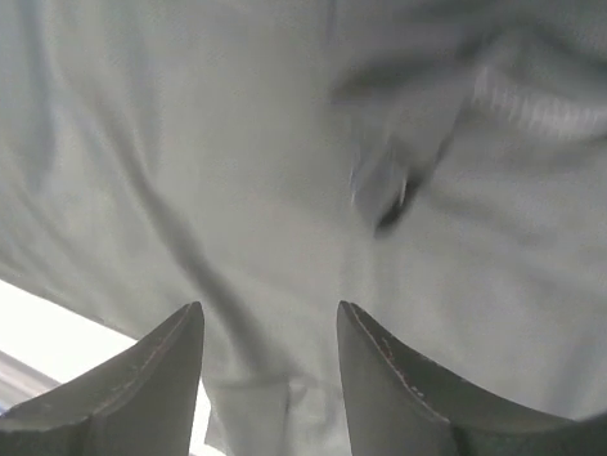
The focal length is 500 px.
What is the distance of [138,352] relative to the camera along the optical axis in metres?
0.098

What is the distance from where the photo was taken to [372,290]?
0.219 metres

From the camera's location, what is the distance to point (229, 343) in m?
0.263

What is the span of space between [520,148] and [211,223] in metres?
0.127

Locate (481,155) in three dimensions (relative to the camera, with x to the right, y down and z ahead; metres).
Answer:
(0.059, -0.024, 0.172)

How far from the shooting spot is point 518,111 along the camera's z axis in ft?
0.529

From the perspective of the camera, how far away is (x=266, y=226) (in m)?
0.216

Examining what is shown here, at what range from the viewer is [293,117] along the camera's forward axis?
0.186m

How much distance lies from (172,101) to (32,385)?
11.68 inches

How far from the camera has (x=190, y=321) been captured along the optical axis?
124 mm

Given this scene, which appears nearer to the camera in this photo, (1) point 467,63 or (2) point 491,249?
(1) point 467,63

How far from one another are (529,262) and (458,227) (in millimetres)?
29

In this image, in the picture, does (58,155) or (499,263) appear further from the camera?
(58,155)

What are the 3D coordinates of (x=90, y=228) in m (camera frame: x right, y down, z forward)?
(-0.108, 0.000, 0.249)

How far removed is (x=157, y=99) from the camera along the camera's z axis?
0.198 meters

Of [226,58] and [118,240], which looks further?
[118,240]

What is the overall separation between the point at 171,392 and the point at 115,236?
0.163m

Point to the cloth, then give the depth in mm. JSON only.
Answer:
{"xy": [243, 137], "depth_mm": 196}
